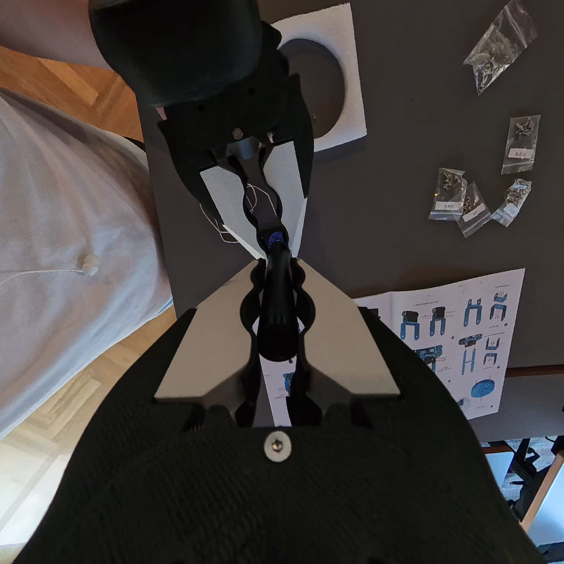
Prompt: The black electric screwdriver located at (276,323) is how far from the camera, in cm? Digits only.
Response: 9.4

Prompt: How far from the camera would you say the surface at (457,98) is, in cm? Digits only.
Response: 27.5

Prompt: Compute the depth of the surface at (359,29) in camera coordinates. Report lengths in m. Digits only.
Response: 0.248

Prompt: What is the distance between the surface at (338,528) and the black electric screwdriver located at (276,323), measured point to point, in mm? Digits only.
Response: 61

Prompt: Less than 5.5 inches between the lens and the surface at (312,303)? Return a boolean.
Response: true

